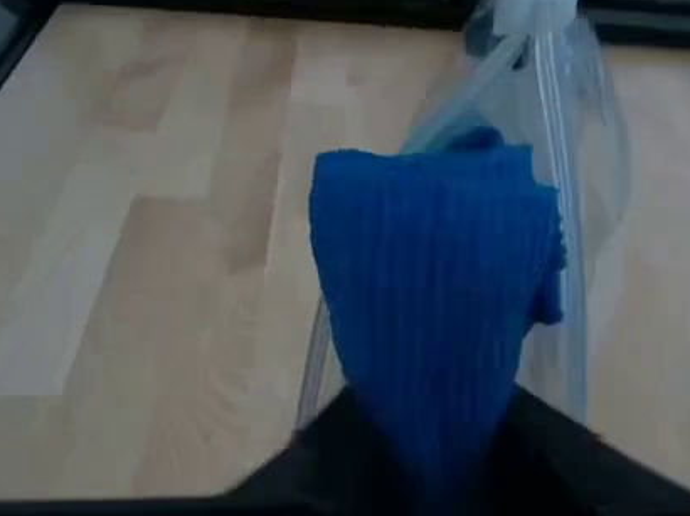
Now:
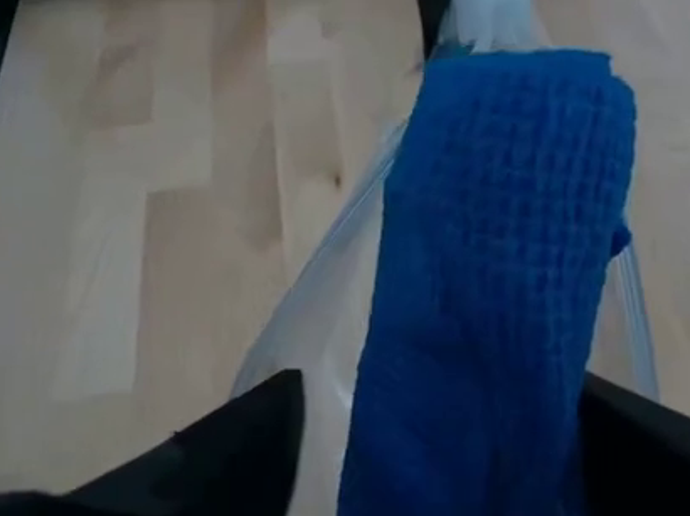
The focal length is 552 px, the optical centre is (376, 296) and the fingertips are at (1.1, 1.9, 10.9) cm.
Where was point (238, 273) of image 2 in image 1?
[208, 293]
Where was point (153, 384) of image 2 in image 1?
[82, 395]
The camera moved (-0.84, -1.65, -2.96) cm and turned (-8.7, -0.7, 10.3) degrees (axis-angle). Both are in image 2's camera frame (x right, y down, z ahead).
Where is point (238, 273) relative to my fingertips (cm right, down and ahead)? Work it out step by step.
Match in image 1: (208, 293)
Lens distortion: small
Without the rotation = (208, 293) rotated by (8.7, 0.7, -10.3) degrees = (209, 239)
Parallax in y = 239 − 273 = -34 px
Pixels from centre = 239 − 296 = -57 px
Depth = (focal length × move down − pixels from centre × move ahead) ÷ parallax = (552 × (-1.65) − (-57) × (-2.96)) ÷ (-34) = (-910.8 − 168.72) ÷ (-34) = -1079.52 ÷ (-34) = 31.8 cm
Right of the camera = (x − centre x) × depth ÷ focal length = (238 − 376) × 31.8 ÷ 552 = -8.0 cm
Down from the camera = (y − centre y) × depth ÷ focal length = (273 − 296) × 31.8 ÷ 552 = -1.3 cm
Offset = (right, down, depth) − fingertips = (-8.0, -1.3, 31.8) − (1.1, 1.9, 10.9) = (-9.1, -3.2, 20.9) cm
Is that point where the fingertips would close? no
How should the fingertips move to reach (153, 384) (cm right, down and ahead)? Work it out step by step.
Match in image 1: (82, 395)
Lens distortion: small
Without the rotation = (82, 395) rotated by (8.7, 0.7, -10.3) degrees = (111, 359)
Parallax in x = 111 − 153 = -42 px
Pixels from centre = 111 − 376 = -265 px
Depth = (focal length × move right − pixels from centre × move ahead) ÷ parallax = (552 × (-0.84) − (-265) × (-2.96)) ÷ (-42) = (-463.68 − 784.4) ÷ (-42) = -1248.08 ÷ (-42) = 29.7 cm
Right of the camera = (x − centre x) × depth ÷ focal length = (153 − 376) × 29.7 ÷ 552 = -12.0 cm
Down from the camera = (y − centre y) × depth ÷ focal length = (384 − 296) × 29.7 ÷ 552 = 4.7 cm
Offset = (right, down, depth) − fingertips = (-12.0, 4.7, 29.7) − (1.1, 1.9, 10.9) = (-13.1, 2.8, 18.8) cm
Is that point where the fingertips would close? no
